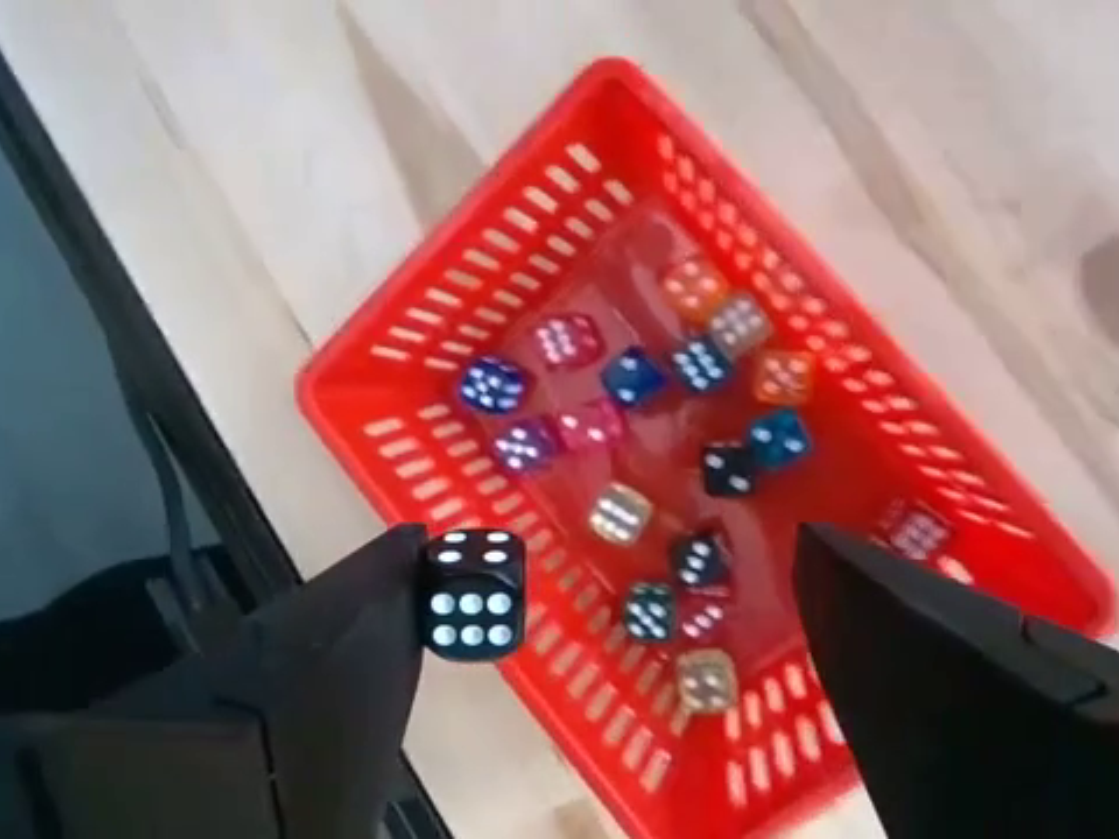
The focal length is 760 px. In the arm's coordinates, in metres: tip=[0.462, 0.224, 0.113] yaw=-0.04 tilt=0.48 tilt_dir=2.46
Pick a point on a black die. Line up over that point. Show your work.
Black die: pixel (472, 609)
Where the gripper would land: (735, 461)
Gap right in the picture ≈ -0.014 m
Gap up in the picture ≈ -0.005 m
Picture right, in the arm's axes = (cos(yaw), sin(yaw)) = (cos(-0.04), sin(-0.04)) = (0.999, -0.040)
Picture up, in the arm's axes = (-sin(yaw), cos(yaw)) = (0.040, 0.999)
Move = gap right × picture right + gap up × picture up = -0.014 × (0.999, -0.040) + (-0.005) × (0.040, 0.999) = (-0.014, -0.004) m
Target = tip + move = (0.462, 0.224) + (-0.014, -0.004) = (0.448, 0.220) m
Distance to move = √((-0.014)² + (-0.004)²) = 0.015 m
Lined up before the move (within 0.02 m)? 0.015 < 0.02, so yes
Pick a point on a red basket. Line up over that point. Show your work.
Red basket: pixel (611, 199)
Where the gripper would land: (735, 461)
Gap right in the picture ≈ -0.034 m
Gap up in the picture ≈ 0.070 m
Picture right, in the arm's axes = (cos(yaw), sin(yaw)) = (cos(-0.04), sin(-0.04)) = (0.999, -0.040)
Picture up, in the arm's axes = (-sin(yaw), cos(yaw)) = (0.040, 0.999)
Move = gap right × picture right + gap up × picture up = -0.034 × (0.999, -0.040) + 0.070 × (0.040, 0.999) = (-0.031, 0.071) m
Target = tip + move = (0.462, 0.224) + (-0.031, 0.071) = (0.431, 0.295) m
Distance to move = √((-0.031)² + 0.071²) = 0.077 m
Lined up before the move (within 0.02 m)? 0.077 ≥ 0.02, so no
